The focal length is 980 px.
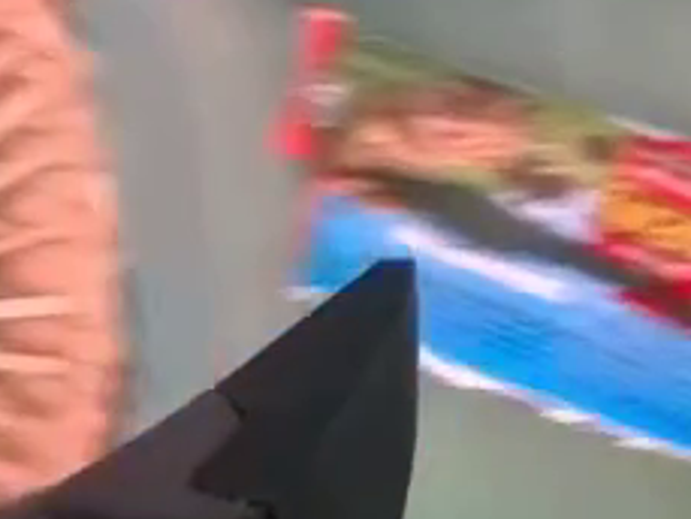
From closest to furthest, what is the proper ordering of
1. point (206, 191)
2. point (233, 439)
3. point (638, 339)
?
point (233, 439) → point (638, 339) → point (206, 191)

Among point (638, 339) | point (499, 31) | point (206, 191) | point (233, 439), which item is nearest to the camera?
point (233, 439)

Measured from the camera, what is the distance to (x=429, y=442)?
25.8cm

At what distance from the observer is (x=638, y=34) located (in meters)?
0.227

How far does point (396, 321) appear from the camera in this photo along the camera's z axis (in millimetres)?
87

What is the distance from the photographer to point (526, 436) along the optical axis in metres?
0.247

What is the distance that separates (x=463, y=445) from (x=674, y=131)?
0.096 metres

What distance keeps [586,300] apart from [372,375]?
14.9cm

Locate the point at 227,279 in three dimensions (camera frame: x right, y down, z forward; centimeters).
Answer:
(-3.0, 0.5, 27.7)

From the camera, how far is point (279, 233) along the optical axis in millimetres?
272

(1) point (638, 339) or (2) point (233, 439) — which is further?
(1) point (638, 339)

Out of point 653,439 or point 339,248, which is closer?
point 653,439

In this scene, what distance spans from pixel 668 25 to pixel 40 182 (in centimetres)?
18.1

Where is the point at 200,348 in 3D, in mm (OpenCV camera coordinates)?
(-38, 23, 280)

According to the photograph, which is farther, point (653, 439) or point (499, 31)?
point (499, 31)

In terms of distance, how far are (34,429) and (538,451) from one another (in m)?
0.145

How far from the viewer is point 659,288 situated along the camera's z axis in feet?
0.695

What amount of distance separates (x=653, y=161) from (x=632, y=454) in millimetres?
73

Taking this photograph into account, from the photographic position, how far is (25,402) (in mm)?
301

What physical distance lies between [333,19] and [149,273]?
8.8cm

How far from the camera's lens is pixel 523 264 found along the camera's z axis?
223mm

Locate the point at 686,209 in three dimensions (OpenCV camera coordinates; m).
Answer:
(0.076, -0.011, 0.210)

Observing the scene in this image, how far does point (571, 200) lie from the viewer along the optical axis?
0.219m
